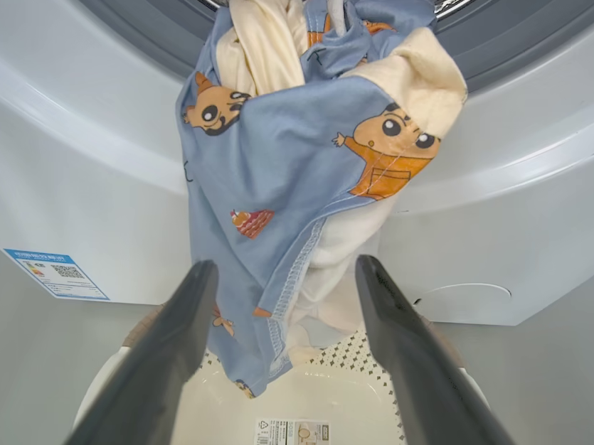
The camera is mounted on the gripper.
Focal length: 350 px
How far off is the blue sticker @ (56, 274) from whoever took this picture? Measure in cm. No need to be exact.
I'd estimate 36 cm.
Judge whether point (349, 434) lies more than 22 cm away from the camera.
yes
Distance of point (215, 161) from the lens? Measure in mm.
It's 143 mm away.
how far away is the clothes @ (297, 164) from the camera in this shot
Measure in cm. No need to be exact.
Maybe 14 cm.
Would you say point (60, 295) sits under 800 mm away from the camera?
yes
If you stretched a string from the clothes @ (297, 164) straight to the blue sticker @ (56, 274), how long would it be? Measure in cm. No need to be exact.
About 34 cm.
